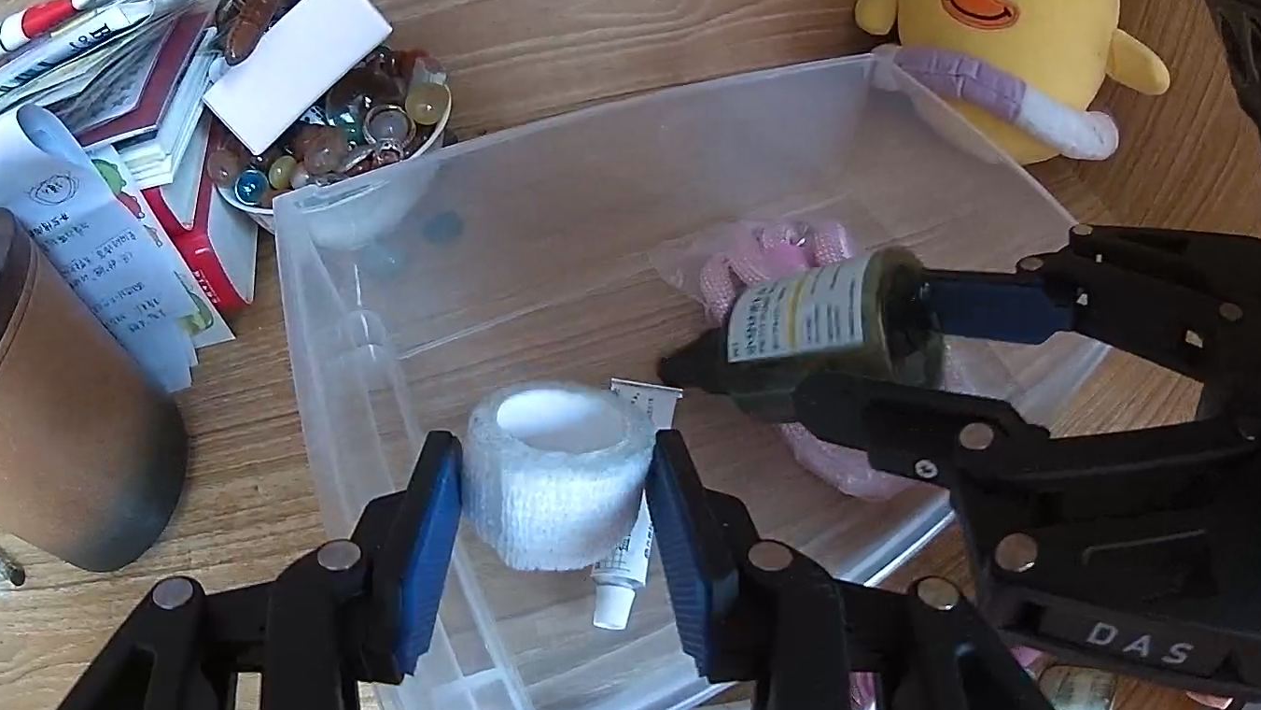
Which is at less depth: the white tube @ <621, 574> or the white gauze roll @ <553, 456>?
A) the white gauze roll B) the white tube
A
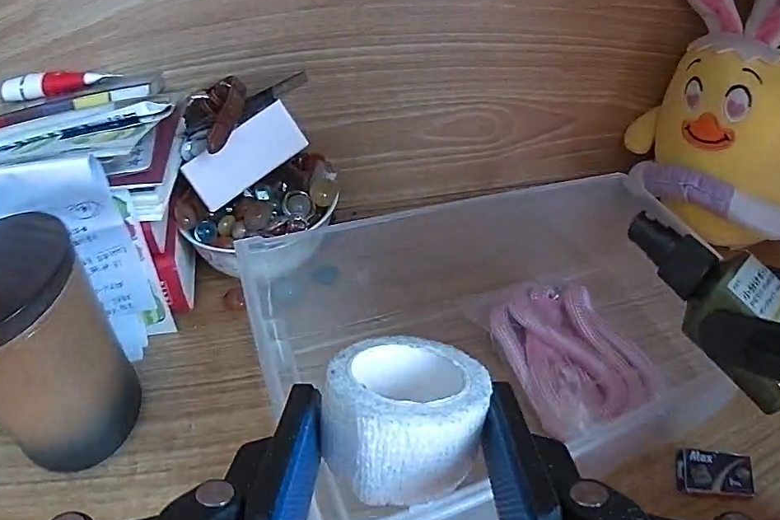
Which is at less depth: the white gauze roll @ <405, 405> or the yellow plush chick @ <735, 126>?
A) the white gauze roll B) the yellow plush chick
A
